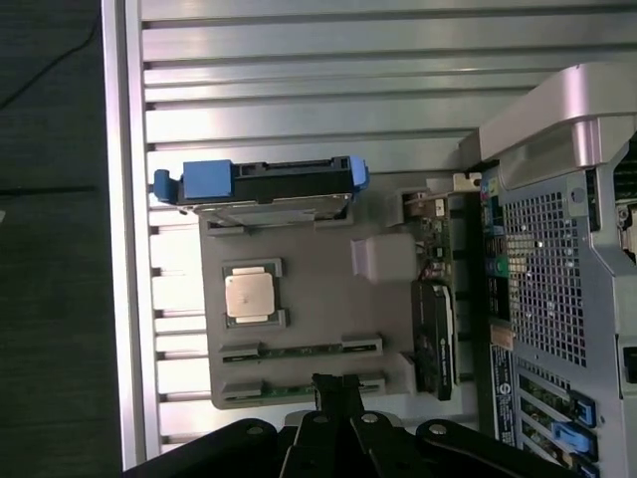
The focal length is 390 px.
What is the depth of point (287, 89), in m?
0.383
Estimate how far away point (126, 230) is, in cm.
37.4
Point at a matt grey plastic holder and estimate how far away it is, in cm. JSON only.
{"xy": [318, 299], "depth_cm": 36.7}
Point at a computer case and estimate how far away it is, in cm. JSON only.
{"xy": [547, 259], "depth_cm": 27.1}
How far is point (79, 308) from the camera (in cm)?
120.5
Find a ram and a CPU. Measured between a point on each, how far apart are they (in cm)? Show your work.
Ram: pixel (285, 388), depth ≈ 36.2 cm
CPU: pixel (247, 295), depth ≈ 35.3 cm
Difference in the image plane ≈ 9.4 cm
Depth difference = 36.2 - 35.3 = 0.9 cm
Straight-line distance = sqrt(difference in the image plane^2 + depth difference^2) = sqrt(9.4^2 + 0.9^2) = 9.4 cm
